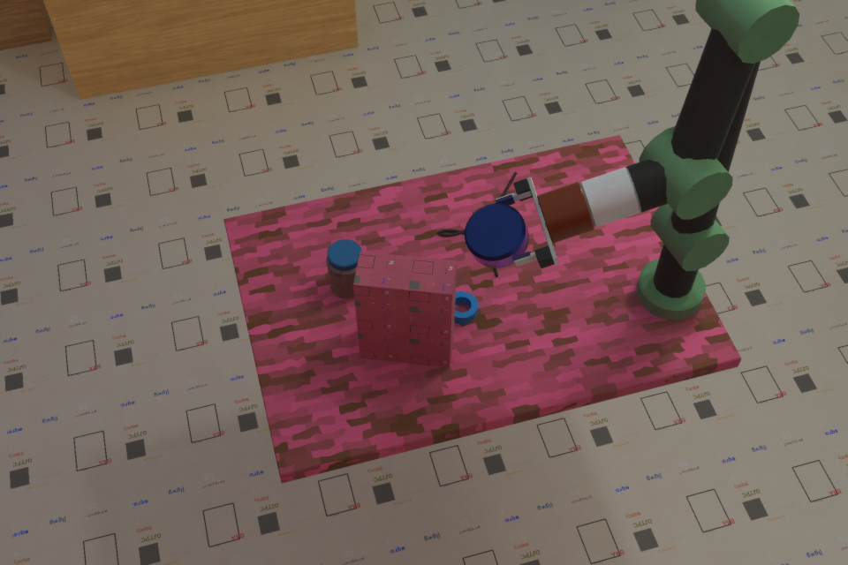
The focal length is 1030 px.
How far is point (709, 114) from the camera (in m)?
1.30
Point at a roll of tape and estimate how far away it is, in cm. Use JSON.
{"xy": [468, 301], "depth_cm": 174.9}
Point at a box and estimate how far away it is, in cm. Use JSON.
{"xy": [405, 308], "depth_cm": 156.4}
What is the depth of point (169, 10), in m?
2.99
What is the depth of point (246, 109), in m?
3.13
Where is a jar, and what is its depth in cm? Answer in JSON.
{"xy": [343, 267], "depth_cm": 169.1}
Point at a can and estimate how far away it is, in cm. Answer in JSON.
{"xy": [496, 235], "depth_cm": 139.3}
